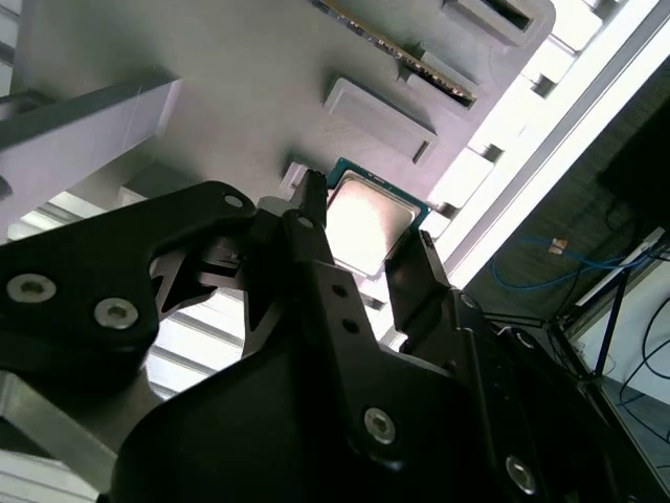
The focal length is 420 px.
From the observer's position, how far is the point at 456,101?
0.18m

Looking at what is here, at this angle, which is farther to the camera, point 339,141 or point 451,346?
point 339,141

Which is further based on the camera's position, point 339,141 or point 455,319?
point 339,141

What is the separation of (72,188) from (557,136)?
10.73 inches

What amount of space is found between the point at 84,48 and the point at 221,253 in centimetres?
16.5

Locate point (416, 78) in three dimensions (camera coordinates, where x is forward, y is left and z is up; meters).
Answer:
(0.178, -0.035, 0.074)

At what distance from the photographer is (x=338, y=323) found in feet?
0.26

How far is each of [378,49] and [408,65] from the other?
2.0 cm

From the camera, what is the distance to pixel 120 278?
7.1cm

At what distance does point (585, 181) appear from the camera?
3.613 ft

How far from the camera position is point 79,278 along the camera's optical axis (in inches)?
2.64

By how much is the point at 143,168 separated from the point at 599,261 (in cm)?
133.3

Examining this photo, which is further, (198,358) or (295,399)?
(198,358)

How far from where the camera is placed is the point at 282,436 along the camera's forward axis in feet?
0.20

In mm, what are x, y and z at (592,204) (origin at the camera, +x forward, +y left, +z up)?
(1134, -712, 122)

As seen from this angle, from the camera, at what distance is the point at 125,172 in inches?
9.09

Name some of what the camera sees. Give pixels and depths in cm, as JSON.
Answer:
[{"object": "cpu", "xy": [367, 216], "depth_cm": 14.8}, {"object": "grey plastic tray", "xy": [208, 43], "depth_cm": 19.6}]

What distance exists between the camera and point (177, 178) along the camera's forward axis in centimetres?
22.7
